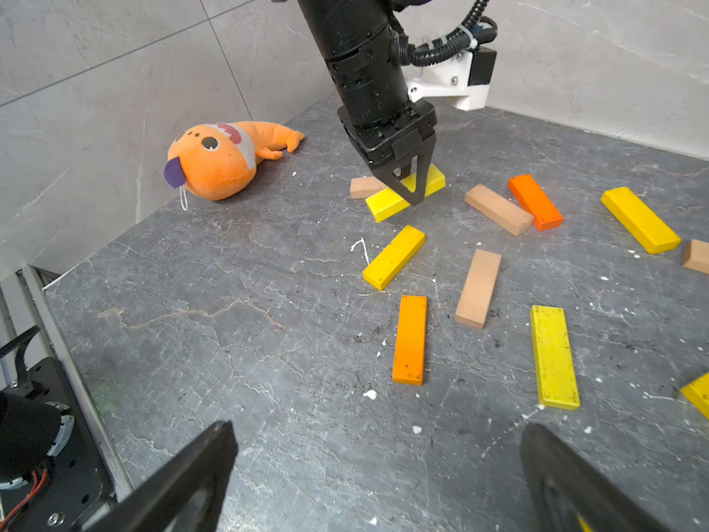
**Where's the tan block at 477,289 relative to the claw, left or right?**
right

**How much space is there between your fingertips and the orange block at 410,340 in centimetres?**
21.0 centimeters

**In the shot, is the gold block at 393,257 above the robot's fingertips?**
yes

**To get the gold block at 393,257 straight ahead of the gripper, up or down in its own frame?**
down

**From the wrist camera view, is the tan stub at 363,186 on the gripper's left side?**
yes

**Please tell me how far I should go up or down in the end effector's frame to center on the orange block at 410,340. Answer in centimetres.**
down 11.0 centimeters

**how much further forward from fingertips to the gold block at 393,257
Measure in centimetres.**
26.8 centimeters

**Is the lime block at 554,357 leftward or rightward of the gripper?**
right

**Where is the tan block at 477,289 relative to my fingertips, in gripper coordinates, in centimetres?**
right 10.2 centimeters, down 7.9 centimeters, forward 21.9 centimeters

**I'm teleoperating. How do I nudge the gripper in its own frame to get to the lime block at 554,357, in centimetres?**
right 15.8 centimeters, down 10.6 centimeters, forward 15.0 centimeters

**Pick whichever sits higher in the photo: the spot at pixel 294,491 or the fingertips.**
the fingertips

